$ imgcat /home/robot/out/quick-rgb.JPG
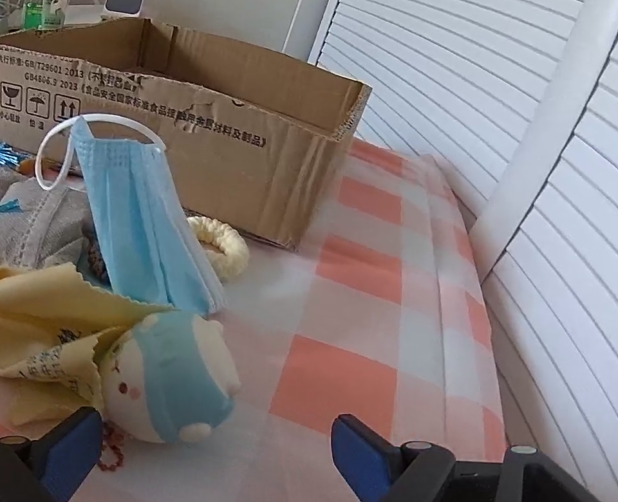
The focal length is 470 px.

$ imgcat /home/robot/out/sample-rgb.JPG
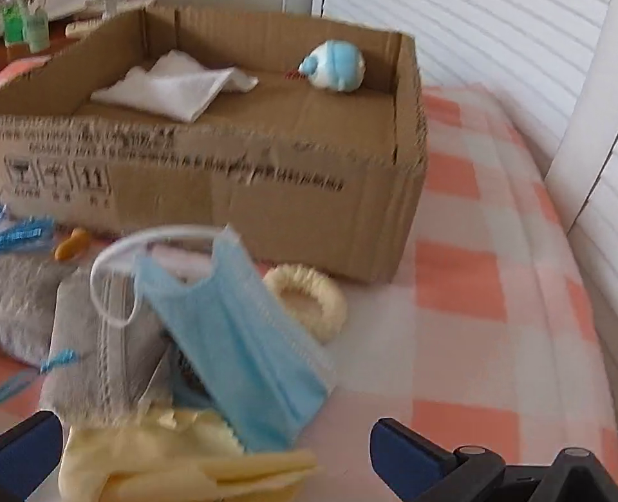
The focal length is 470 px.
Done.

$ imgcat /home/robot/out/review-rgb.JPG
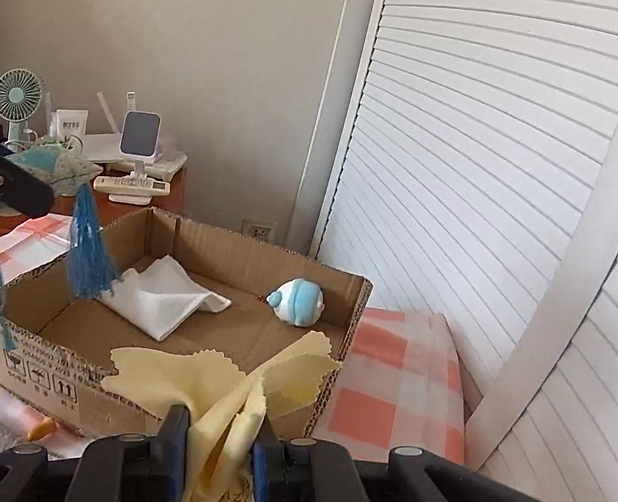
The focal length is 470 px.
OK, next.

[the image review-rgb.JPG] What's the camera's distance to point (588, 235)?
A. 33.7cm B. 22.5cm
A

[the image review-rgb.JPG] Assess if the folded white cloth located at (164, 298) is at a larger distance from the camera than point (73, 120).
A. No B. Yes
A

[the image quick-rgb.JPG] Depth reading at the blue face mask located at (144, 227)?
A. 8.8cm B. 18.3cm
B

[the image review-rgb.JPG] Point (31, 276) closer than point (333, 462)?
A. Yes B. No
B

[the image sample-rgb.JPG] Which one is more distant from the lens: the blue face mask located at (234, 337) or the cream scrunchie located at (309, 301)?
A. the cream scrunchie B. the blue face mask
A

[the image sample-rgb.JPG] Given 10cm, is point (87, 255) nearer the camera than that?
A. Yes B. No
B

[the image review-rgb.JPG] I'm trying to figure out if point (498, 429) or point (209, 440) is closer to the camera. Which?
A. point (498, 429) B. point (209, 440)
B

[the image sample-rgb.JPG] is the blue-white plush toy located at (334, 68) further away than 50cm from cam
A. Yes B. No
B

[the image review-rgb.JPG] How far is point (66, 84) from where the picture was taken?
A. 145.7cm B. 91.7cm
B

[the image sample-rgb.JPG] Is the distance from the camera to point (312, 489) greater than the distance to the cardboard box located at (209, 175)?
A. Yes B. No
B

